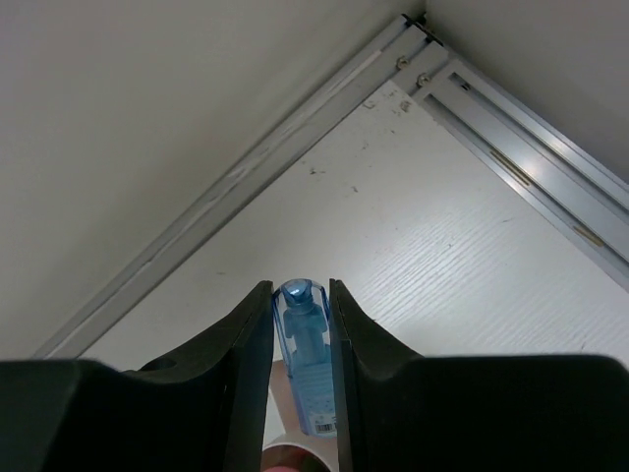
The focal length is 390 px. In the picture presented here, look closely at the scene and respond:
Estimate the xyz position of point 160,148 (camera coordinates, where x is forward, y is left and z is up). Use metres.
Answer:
(0.329, 0.132, 0.076)

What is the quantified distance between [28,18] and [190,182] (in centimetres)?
19.6

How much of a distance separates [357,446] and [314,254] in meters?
0.287

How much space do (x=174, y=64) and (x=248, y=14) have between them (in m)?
0.065

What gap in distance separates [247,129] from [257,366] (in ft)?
1.040

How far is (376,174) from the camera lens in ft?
1.144

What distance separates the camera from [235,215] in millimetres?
390

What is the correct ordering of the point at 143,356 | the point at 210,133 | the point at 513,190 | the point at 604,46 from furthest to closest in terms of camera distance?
the point at 143,356, the point at 210,133, the point at 513,190, the point at 604,46

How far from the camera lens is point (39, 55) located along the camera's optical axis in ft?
0.714

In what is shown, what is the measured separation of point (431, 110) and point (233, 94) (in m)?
0.181

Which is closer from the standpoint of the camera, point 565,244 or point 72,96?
point 72,96

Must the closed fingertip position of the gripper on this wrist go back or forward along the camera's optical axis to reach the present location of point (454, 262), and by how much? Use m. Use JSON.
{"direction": "forward", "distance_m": 0.163}

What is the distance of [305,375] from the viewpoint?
0.487 feet

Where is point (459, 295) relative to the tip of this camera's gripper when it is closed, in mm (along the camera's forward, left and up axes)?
(156, -118, -25)

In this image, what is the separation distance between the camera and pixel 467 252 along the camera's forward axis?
1.021ft

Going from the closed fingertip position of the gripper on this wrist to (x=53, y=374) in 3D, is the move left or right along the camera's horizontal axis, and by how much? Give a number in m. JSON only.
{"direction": "left", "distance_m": 0.017}

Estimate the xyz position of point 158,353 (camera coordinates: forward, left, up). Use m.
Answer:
(0.376, 0.153, -0.111)

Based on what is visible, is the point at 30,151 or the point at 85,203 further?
the point at 85,203

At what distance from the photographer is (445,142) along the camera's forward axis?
0.337 meters

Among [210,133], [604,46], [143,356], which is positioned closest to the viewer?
[604,46]

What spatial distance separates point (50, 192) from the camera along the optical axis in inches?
11.49

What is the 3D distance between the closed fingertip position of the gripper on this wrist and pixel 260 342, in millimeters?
43

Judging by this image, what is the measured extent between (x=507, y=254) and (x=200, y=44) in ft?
0.913

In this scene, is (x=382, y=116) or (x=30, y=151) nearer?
(x=30, y=151)

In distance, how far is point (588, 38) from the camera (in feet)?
0.792

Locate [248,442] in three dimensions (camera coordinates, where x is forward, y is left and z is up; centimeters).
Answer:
(8.9, 1.6, -4.7)

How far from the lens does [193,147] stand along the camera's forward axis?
1.154 feet
